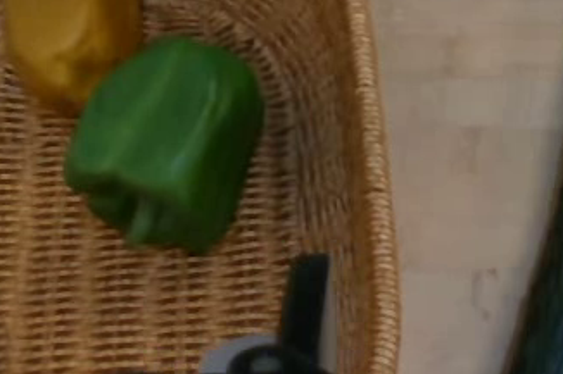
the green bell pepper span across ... 2.8 inches
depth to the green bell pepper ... 16.4 inches
